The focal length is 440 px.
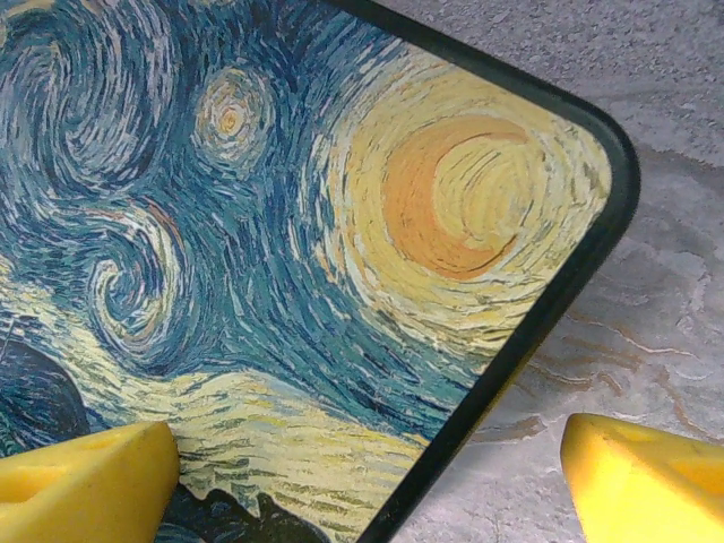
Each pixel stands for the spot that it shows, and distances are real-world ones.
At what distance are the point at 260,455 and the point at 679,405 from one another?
4.68 inches

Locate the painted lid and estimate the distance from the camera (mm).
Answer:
[283, 226], 92 mm

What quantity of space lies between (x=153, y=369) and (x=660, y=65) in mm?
166

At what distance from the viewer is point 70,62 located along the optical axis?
4.29 inches

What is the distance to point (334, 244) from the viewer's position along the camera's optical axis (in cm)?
8.9

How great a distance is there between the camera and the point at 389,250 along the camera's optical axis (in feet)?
0.282

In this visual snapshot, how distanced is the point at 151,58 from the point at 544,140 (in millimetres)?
89

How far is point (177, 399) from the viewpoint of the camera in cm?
9.9

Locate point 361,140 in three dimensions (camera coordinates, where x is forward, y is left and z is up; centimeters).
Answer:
(8.7, 0.0, 2.6)

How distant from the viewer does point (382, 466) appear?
0.086m

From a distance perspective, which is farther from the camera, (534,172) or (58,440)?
(58,440)

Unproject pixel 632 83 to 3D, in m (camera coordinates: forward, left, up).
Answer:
(0.136, -0.084, 0.059)

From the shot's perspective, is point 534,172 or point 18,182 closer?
point 534,172

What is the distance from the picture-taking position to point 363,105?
0.087 metres

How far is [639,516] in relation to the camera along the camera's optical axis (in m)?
0.070

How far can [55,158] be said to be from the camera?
0.362 feet

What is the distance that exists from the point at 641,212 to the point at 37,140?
17.0cm

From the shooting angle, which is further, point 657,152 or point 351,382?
point 657,152
